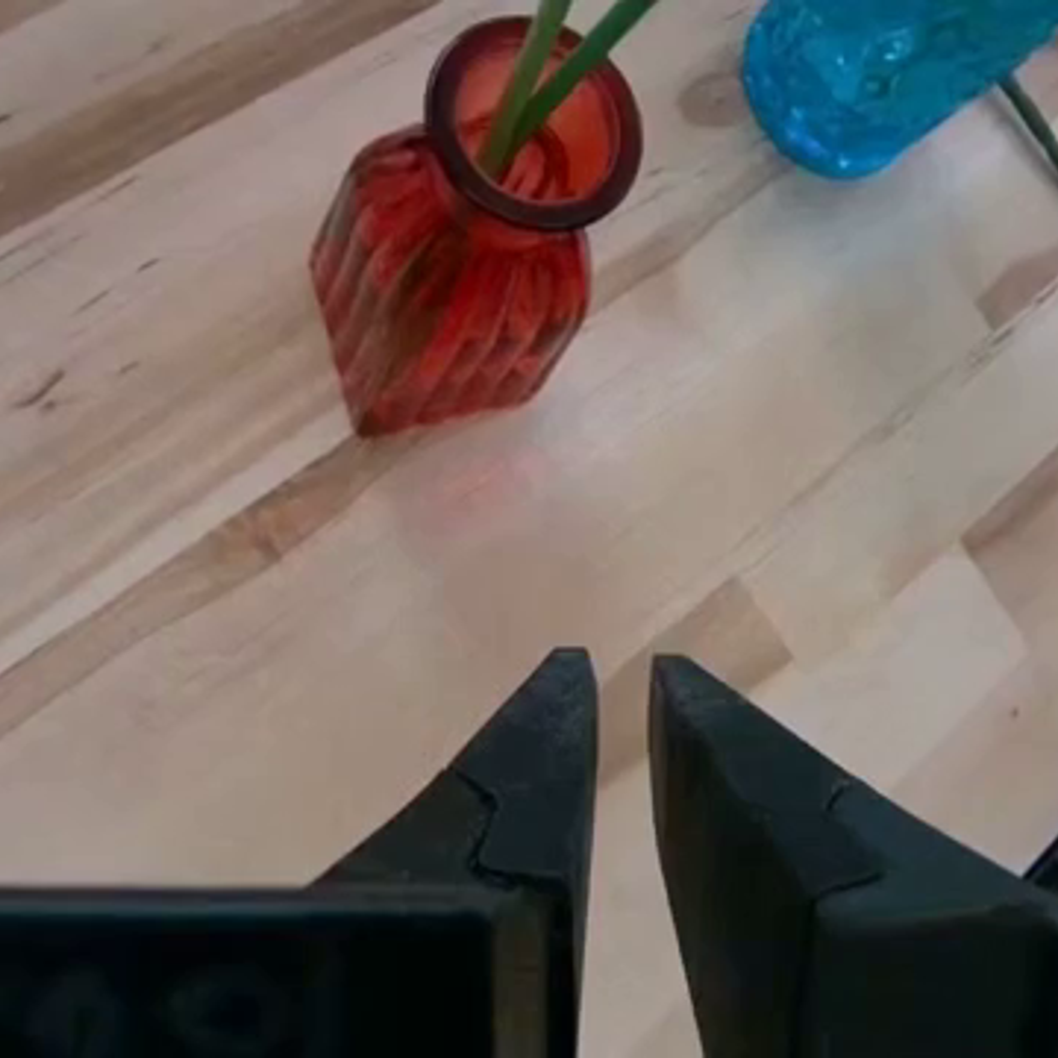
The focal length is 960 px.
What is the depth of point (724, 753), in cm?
8.1
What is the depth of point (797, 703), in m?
0.281
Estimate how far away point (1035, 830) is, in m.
0.299
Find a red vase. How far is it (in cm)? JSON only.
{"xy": [454, 248], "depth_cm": 17.5}
